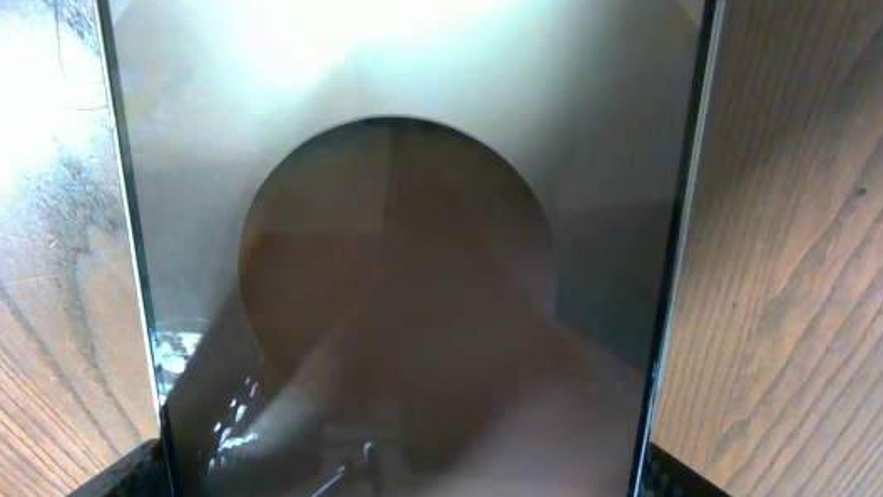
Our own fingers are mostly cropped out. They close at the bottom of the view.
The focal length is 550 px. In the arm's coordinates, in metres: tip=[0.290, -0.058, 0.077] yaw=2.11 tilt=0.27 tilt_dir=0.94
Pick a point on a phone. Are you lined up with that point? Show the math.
Phone: at (408, 144)
Where the gripper would land: (410, 474)
Error right in the image ≈ 0.003 m
Error up in the image ≈ 0.051 m
Image right, in the arm's axes = (cos(yaw), sin(yaw)) = (cos(2.11), sin(2.11)) = (-0.513, 0.858)
Image up, in the arm's axes = (-sin(yaw), cos(yaw)) = (-0.858, -0.513)
Move = error right × image right + error up × image up = 0.003 × (-0.513, 0.858) + 0.051 × (-0.858, -0.513) = (-0.045, -0.024) m
New position = tip + move = (0.290, -0.058) + (-0.045, -0.024) = (0.245, -0.082) m
Length of the move = √((-0.045)² + (-0.024)²) = 0.051 m
Lined up (within 0.02 m)? 0.051 ≥ 0.02, so no
